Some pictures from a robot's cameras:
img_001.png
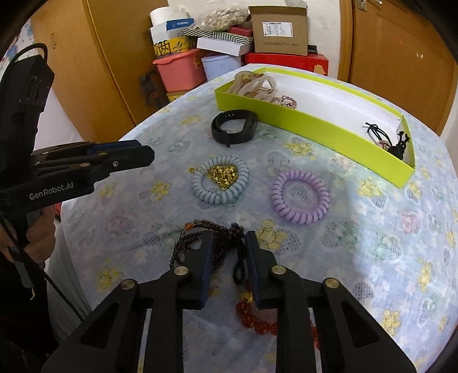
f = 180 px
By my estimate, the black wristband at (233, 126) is 21.5 centimeters from the camera.
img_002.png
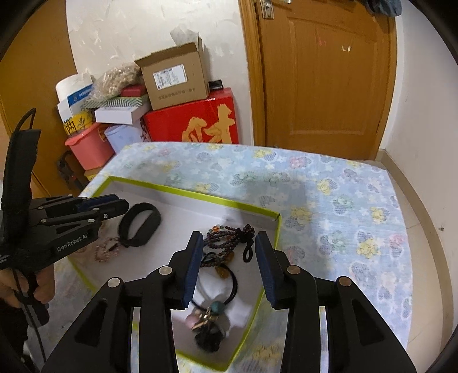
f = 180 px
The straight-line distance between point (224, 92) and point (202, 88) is 11.5 centimeters.
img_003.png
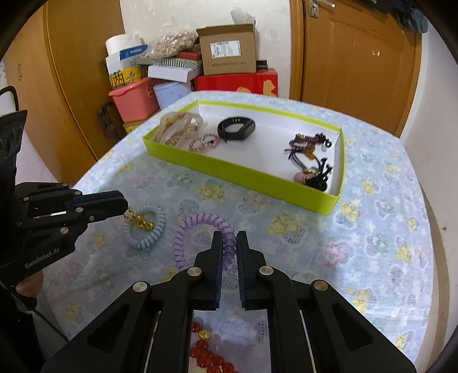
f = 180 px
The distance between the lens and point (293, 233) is 15.9 centimeters.
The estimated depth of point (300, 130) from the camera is 26.0 centimeters.
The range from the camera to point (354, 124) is 28.7 centimeters.
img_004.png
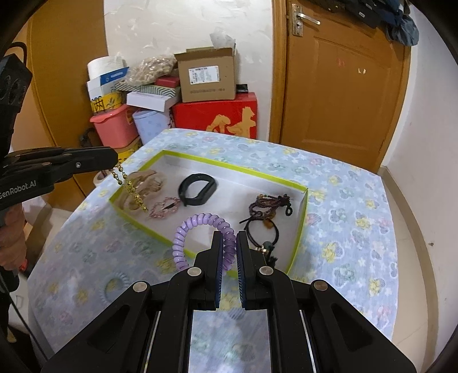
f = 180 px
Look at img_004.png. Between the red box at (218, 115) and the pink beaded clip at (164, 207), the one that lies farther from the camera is the red box.
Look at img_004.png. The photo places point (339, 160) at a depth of 100.1 centimeters.
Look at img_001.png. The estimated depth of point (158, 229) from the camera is 14.5 centimeters.
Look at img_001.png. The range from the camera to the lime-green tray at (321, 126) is 15.9 centimeters.
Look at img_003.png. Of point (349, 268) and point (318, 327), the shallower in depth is point (318, 327).
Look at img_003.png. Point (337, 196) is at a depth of 14.2 centimeters.
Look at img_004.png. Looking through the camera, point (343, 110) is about 75.8 centimeters away.
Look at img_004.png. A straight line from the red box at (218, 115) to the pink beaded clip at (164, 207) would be 63.2 centimeters long.
